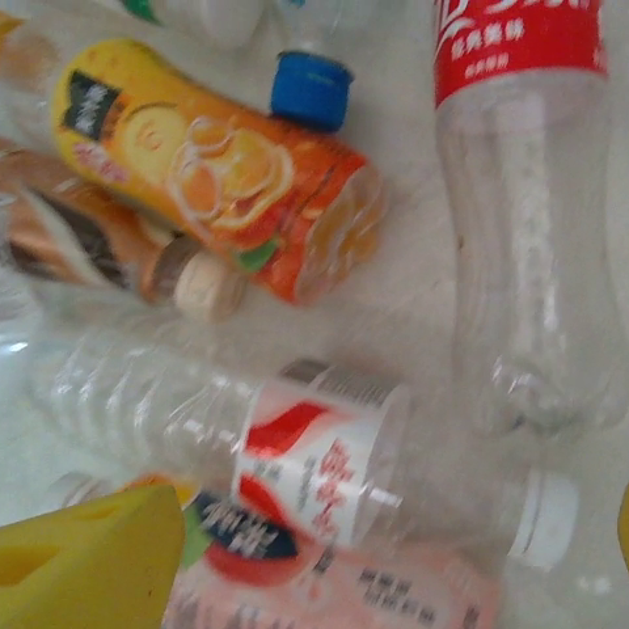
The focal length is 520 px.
Query: After mirroring the image horizontally, which of the two has the smaller x coordinate, the red-label cola bottle located at [528, 198] or the orange juice bottle located at [214, 171]?
Result: the red-label cola bottle
Query: After a 180-degree roll of the camera about its lens axis, is the red-label cola bottle located at [528, 198] pictured to the right or left of the orange juice bottle located at [214, 171]?
Result: left
